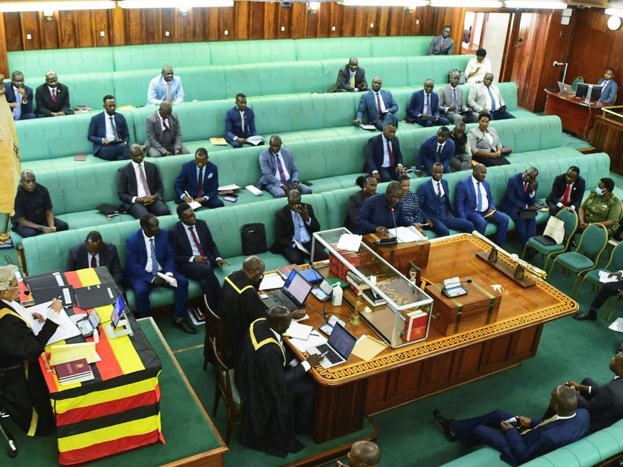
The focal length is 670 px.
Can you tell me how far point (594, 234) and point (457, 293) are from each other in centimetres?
315

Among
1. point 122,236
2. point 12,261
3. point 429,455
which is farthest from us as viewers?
point 12,261

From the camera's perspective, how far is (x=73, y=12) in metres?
11.7

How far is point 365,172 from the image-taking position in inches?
390

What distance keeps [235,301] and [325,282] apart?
996mm

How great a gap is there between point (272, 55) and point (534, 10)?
5.58 metres

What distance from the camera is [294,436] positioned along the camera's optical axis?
5602 mm

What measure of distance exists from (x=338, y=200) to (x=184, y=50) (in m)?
5.81

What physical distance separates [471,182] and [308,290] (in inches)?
150

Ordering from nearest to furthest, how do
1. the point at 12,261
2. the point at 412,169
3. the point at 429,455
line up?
the point at 429,455 → the point at 12,261 → the point at 412,169

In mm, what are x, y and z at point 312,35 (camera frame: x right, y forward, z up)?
(23, 13956, 4093)

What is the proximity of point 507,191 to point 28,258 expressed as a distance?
6035mm

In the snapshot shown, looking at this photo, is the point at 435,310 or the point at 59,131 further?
the point at 59,131

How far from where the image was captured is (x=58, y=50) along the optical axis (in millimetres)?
11601

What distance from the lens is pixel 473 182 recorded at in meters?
8.93

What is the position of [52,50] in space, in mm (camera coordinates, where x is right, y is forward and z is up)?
(-4386, 11556, 3101)

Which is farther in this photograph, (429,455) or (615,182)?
(615,182)

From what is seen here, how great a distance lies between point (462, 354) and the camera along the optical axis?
6379mm

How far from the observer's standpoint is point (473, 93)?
483 inches

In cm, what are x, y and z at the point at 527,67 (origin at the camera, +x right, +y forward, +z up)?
(475, 1472, 365)

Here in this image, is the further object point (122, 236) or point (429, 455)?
point (122, 236)

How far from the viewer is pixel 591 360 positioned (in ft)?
23.5

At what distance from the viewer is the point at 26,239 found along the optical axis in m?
6.81
